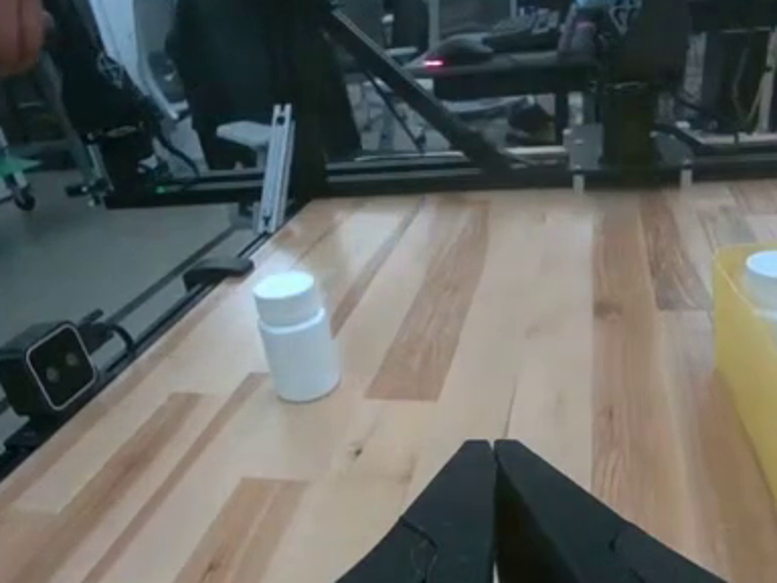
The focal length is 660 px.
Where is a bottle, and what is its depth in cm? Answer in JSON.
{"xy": [298, 341], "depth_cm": 37.9}
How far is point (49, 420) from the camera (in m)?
0.398
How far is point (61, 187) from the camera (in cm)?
408.9
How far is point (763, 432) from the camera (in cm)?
30.1
